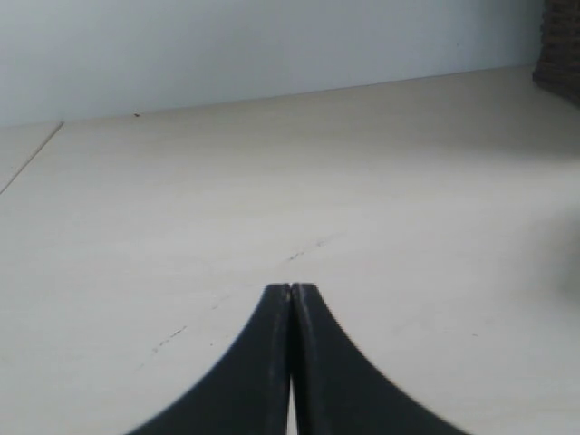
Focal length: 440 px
what's the real distance the spot at pixel (x=407, y=52) to the spot at pixel (x=88, y=236)
Answer in m. No need to be exact. Number only.
0.49

is the spot at pixel (x=407, y=52) nearer to camera compared to the spot at pixel (x=347, y=192)
True or false?
False

Distance from camera: which is greater, the spot at pixel (x=155, y=157) or the spot at pixel (x=88, y=236)?
spot at pixel (x=155, y=157)

